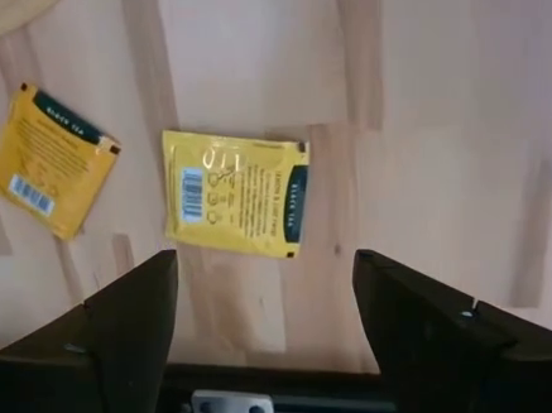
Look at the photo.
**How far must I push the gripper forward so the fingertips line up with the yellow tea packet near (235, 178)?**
about 0.11 meters

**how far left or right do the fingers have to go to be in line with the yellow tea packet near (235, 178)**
0.01 meters to the left

